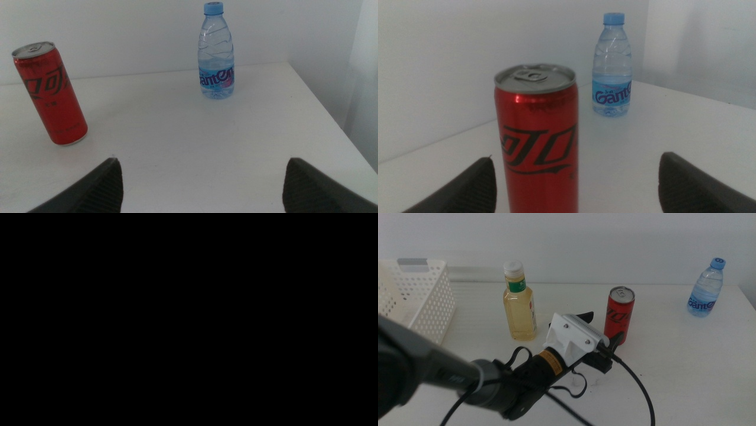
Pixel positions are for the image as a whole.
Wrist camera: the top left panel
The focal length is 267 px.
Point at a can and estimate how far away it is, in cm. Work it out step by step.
Location: (53, 94)
Edge pixels: (30, 44), (76, 141)
Size in the image = √((76 − 30)² + (141 − 44)²) = 107 px
Real size ≈ 15.4 cm
Distance from the camera = focal length × real size ÷ size in the image = 267 × 15.4 ÷ 107 = 38.4 cm
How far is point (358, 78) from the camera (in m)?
0.589
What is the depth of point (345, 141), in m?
0.366
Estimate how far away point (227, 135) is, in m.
0.401
